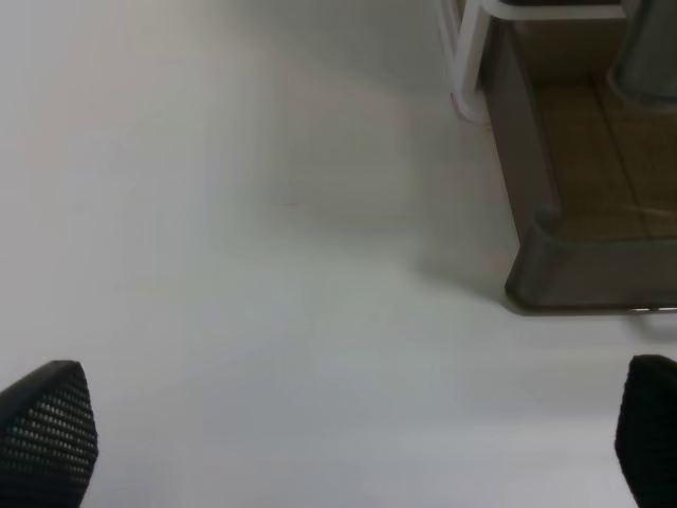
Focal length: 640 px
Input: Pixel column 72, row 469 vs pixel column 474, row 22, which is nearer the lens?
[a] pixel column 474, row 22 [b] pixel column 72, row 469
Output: [b] pixel column 72, row 469
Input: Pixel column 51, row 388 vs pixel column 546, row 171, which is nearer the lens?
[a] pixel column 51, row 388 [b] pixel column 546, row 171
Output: [a] pixel column 51, row 388
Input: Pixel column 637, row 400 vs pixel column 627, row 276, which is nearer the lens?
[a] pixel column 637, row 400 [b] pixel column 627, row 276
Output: [a] pixel column 637, row 400
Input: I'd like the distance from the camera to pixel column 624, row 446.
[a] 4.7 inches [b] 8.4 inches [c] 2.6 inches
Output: [a] 4.7 inches
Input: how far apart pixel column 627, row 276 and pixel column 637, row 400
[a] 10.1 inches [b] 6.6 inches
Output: [b] 6.6 inches
